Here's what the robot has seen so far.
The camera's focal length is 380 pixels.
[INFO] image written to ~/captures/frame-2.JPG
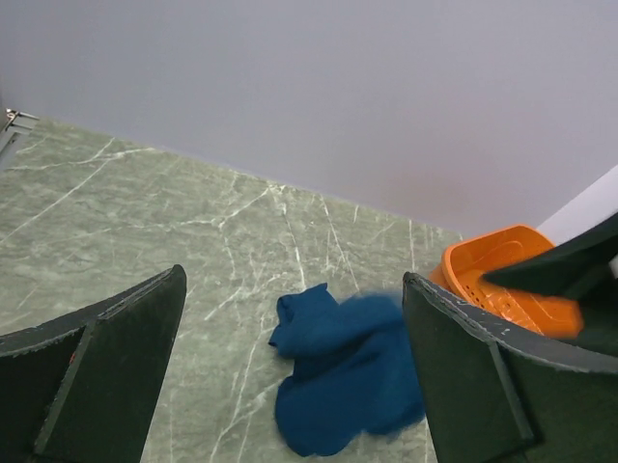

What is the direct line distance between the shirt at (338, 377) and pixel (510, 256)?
53.8 centimeters.
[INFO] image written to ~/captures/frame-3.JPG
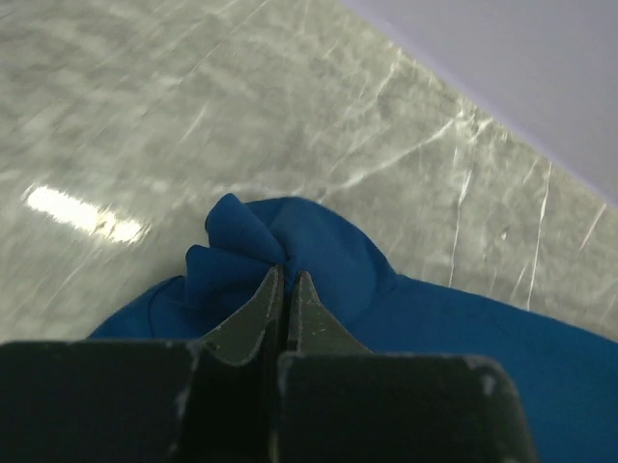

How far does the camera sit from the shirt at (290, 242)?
16.5 centimeters.
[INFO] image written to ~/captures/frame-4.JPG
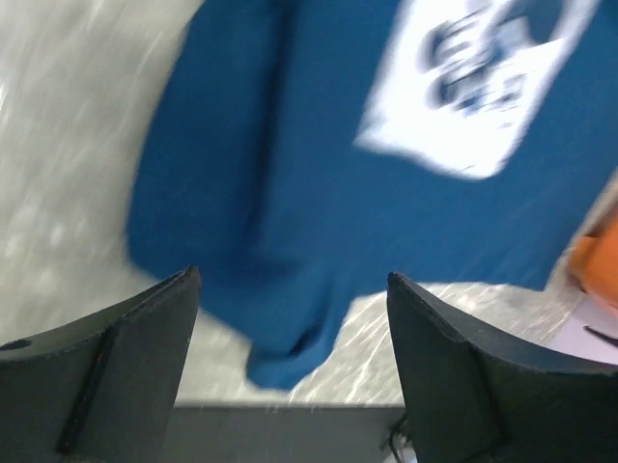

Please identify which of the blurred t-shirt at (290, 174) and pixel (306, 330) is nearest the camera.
The blurred t-shirt at (290, 174).
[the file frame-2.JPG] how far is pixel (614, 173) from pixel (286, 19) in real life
80.4 centimeters.
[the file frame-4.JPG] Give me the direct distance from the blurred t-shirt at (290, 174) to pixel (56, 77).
13.3 centimeters.
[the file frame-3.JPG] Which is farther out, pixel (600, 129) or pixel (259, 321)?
Pixel (600, 129).
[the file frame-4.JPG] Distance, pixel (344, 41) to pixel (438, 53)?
8.3 centimeters.
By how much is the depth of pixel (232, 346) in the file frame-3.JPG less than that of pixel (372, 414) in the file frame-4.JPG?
41.6 centimeters.
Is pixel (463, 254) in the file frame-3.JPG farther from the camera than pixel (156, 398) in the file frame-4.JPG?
Yes.
